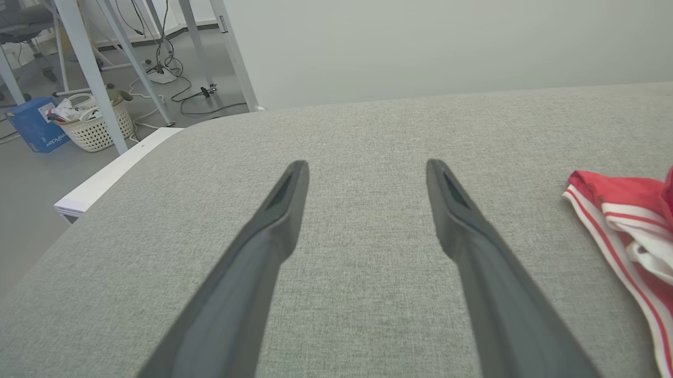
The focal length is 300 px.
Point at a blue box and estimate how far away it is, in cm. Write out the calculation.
Position in the image: (43, 134)
Edges: (26, 102), (51, 150)
Size in pixels = √((51 - 26)² + (150 - 102)²) = 54 px
Actual size ≈ 22.2 cm
Distance = focal length × actual size / size in pixels = 300 × 22.2 / 54 = 123.3 cm
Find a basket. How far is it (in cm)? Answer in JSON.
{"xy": [86, 133], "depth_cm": 113.7}
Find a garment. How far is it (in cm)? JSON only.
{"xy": [667, 273], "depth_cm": 15.4}
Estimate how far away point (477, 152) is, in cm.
28.4
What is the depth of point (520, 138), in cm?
29.4
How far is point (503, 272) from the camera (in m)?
0.07
